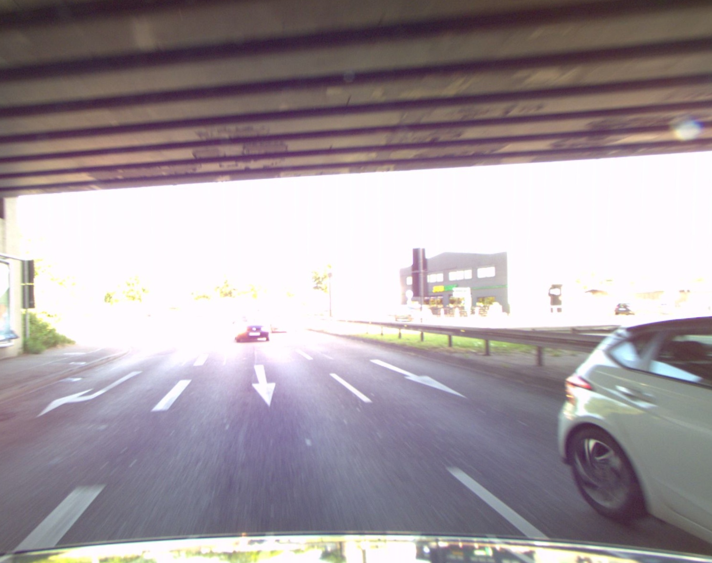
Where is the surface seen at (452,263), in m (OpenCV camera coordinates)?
(11.41, -1.97, 58.70)

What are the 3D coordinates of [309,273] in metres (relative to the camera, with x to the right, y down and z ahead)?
(-7.29, -1.07, 63.34)

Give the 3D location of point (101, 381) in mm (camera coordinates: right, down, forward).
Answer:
(-6401, 2493, 9670)

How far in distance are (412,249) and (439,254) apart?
44349mm

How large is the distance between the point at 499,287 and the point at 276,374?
151 feet

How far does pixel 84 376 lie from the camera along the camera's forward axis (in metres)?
10.6

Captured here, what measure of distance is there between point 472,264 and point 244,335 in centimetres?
4122

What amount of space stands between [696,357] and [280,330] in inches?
987

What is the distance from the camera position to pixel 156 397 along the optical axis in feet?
25.5

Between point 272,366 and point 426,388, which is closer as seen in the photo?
point 426,388

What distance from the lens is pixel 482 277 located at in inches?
2164

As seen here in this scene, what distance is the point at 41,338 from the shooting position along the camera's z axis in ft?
46.6

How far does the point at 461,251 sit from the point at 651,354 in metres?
55.3

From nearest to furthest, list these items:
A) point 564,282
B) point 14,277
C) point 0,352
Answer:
1. point 0,352
2. point 14,277
3. point 564,282

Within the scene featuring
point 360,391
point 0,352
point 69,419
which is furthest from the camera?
point 0,352

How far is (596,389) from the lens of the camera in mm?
3438

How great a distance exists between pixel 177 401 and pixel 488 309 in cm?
4570

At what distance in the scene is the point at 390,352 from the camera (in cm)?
1506

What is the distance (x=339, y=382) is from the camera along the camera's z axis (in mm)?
9385

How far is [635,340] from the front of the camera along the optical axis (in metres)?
3.58

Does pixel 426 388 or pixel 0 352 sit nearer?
pixel 426 388

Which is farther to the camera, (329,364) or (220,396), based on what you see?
(329,364)

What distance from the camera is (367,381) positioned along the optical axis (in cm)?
947
